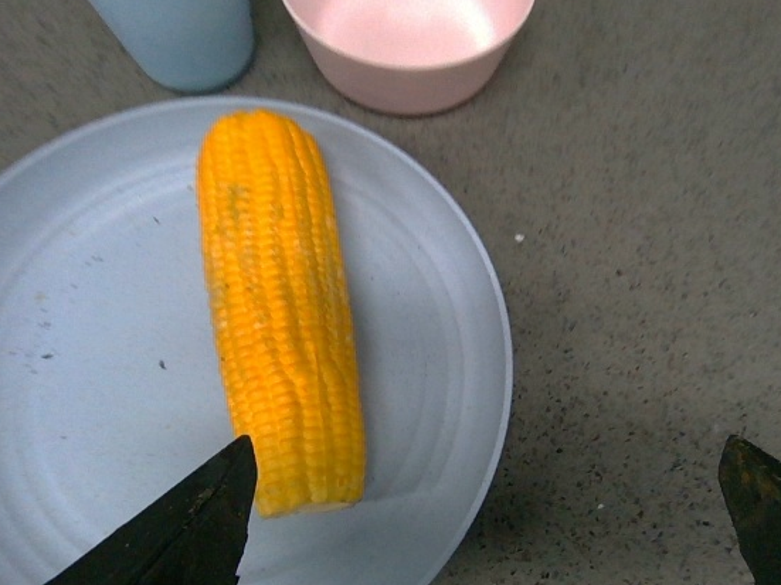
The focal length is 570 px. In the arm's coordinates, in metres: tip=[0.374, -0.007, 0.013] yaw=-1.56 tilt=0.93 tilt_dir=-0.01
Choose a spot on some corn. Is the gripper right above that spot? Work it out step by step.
Corn: at (281, 316)
Where the gripper would land: (442, 508)
Offset right in the picture ≈ -0.056 m
Offset up in the picture ≈ 0.056 m
Picture right, in the arm's axes = (cos(yaw), sin(yaw)) = (cos(-1.56), sin(-1.56)) = (0.011, -1.000)
Picture up, in the arm's axes = (-sin(yaw), cos(yaw)) = (1.000, 0.011)
Move = offset right * picture right + offset up * picture up = -0.056 * (0.011, -1.000) + 0.056 * (1.000, 0.011) = (0.055, 0.057) m
New position = tip + move = (0.374, -0.007) + (0.055, 0.057) = (0.429, 0.050) m
Distance to move = sqrt(0.055^2 + 0.057^2) = 0.079 m
Lined up (within 0.02 m)? 0.079 >= 0.02, so no
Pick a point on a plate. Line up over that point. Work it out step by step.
Plate: at (101, 408)
Where the gripper would land: (442, 508)
Offset right in the picture ≈ -0.133 m
Offset up in the picture ≈ 0.034 m
Picture right, in the arm's axes = (cos(yaw), sin(yaw)) = (cos(-1.56), sin(-1.56)) = (0.011, -1.000)
Picture up, in the arm's axes = (-sin(yaw), cos(yaw)) = (1.000, 0.011)
Move = offset right * picture right + offset up * picture up = -0.133 * (0.011, -1.000) + 0.034 * (1.000, 0.011) = (0.033, 0.133) m
New position = tip + move = (0.374, -0.007) + (0.033, 0.133) = (0.407, 0.126) m
Distance to move = sqrt(0.033^2 + 0.133^2) = 0.137 m
Lined up before moving (within 0.02 m)? 0.137 >= 0.02, so no
